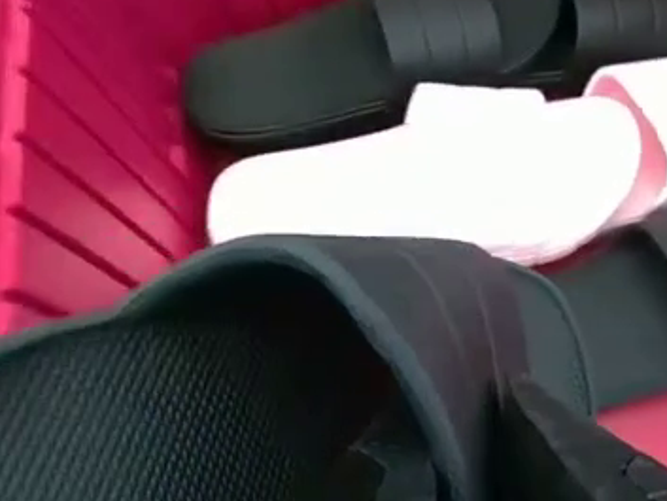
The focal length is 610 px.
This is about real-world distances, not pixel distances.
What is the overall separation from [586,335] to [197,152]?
10.23 inches

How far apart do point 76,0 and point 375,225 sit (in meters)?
0.176

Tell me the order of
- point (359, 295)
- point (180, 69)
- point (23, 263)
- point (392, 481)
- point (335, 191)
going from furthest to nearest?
point (180, 69)
point (335, 191)
point (23, 263)
point (359, 295)
point (392, 481)

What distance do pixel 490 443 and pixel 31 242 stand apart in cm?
18.8

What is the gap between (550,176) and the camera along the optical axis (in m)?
0.315

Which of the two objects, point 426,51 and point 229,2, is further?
point 229,2

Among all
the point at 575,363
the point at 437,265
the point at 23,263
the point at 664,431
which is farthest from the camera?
the point at 664,431

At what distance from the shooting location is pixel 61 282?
0.239 metres

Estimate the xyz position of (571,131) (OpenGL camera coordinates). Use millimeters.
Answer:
(131, 66, -327)

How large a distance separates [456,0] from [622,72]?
106 millimetres

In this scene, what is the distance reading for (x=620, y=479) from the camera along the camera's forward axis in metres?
0.061

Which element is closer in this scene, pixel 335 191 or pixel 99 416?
pixel 99 416

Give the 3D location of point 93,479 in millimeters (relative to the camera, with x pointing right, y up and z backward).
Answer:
(-39, -38, -104)

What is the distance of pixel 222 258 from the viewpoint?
103 millimetres

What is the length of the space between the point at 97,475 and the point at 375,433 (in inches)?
2.06

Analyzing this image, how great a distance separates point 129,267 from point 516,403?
231mm

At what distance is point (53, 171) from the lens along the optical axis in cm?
25.1

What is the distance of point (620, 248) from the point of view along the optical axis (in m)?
0.312

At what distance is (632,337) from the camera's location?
292 millimetres

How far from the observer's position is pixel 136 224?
306 millimetres

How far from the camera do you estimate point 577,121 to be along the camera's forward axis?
1.085 feet

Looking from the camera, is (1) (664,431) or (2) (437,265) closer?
(2) (437,265)

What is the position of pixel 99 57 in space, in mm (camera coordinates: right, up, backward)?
(-111, 92, -319)
